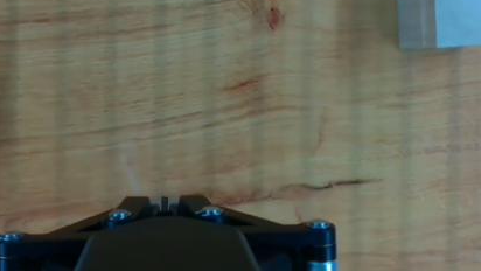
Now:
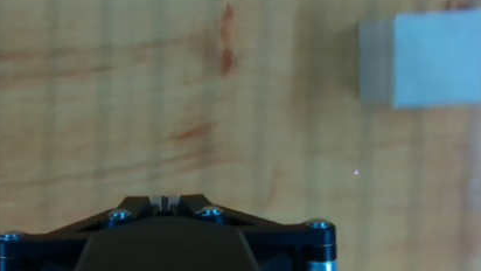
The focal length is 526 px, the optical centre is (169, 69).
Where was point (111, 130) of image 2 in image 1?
[168, 84]
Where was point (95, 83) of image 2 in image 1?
[152, 41]
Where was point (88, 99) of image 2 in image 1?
[145, 56]
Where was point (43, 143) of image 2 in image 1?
[105, 97]
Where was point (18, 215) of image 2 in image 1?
[83, 165]
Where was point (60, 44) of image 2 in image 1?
[119, 6]
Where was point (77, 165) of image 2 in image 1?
[137, 117]
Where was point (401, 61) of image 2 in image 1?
[440, 6]
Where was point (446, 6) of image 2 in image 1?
out of view
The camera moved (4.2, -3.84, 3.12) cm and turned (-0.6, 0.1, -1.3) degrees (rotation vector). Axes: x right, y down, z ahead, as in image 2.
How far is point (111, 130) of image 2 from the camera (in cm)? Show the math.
Match in image 1: (168, 84)
Lens distortion: small
Without the rotation = (168, 84) rotated by (0.6, -0.1, 1.3) degrees = (167, 78)
Parallax in x = 167 - 111 = 56 px
Pixels from centre = 167 - 169 = -2 px
Depth = (focal length × move right - pixels from centre × move ahead) / parallax = (526 × 4.2 - (-2) × 3.12) / 56 = (2209.2 - (-6.24)) / 56 = 2215.44 / 56 = 39.6 cm
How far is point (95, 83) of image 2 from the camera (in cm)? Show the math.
Match in image 1: (152, 41)
Lens distortion: small
Without the rotation = (152, 41) rotated by (0.6, -0.1, 1.3) degrees = (152, 35)
Parallax in x = 152 - 95 = 57 px
Pixels from centre = 152 - 169 = -17 px
Depth = (focal length × move right - pixels from centre × move ahead) / parallax = (526 × 4.2 - (-17) × 3.12) / 57 = (2209.2 - (-53.04)) / 57 = 2262.24 / 57 = 39.7 cm
